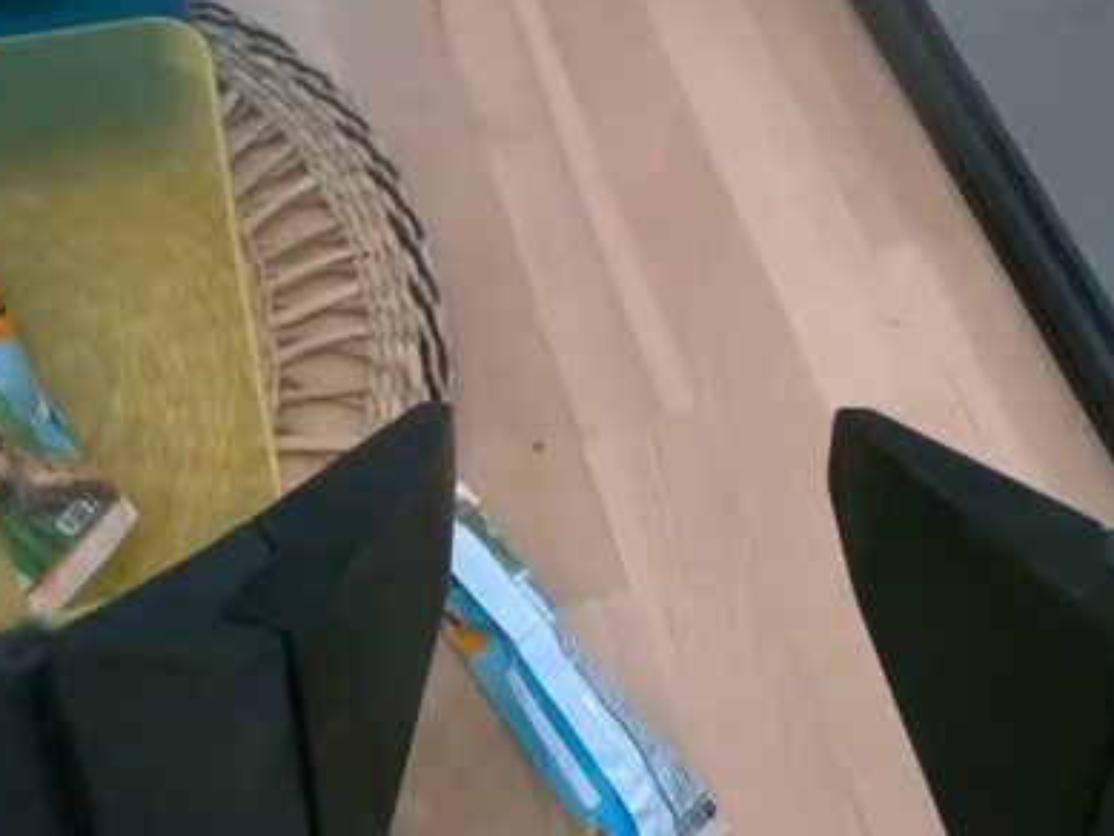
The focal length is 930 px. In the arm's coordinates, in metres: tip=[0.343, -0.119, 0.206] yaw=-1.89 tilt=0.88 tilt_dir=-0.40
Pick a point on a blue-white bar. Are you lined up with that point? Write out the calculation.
Blue-white bar: at (554, 671)
Spot straight below the gripper: (530, 694)
Error right in the picture ≈ 0.007 m
Error up in the picture ≈ 0.007 m
Picture right, in the arm's axes = (cos(yaw), sin(yaw)) = (cos(-1.89), sin(-1.89)) = (-0.314, -0.949)
Picture up, in the arm's axes = (-sin(yaw), cos(yaw)) = (0.949, -0.314)
Move = error right × picture right + error up × picture up = 0.007 × (-0.314, -0.949) + 0.007 × (0.949, -0.314) = (0.004, -0.009) m
Goal = tip + move = (0.343, -0.119) + (0.004, -0.009) = (0.347, -0.128) m
Distance to move = √(0.004² + (-0.009)²) = 0.010 m
Lined up (within 0.02 m)? 0.010 < 0.02, so yes
